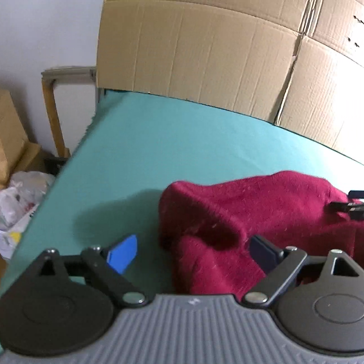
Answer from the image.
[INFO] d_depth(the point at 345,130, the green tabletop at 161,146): 6.4 cm.
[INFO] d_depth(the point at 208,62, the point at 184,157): 7.2 cm.
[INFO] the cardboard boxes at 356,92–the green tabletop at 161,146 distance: 46.7 cm.
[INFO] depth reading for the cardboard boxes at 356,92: 32.8 cm.
